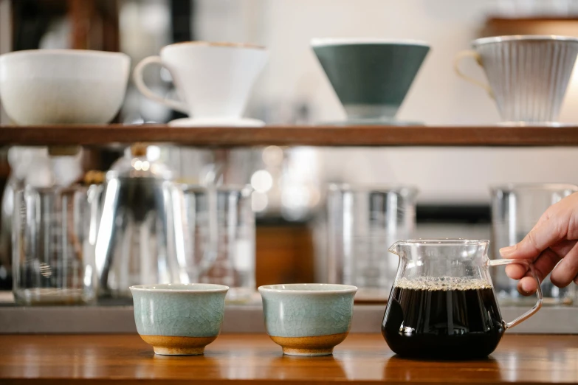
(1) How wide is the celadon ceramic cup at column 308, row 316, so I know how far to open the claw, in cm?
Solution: approximately 7 centimeters
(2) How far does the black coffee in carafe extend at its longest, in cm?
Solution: approximately 10 centimeters
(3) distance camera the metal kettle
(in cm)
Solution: approximately 118 centimeters
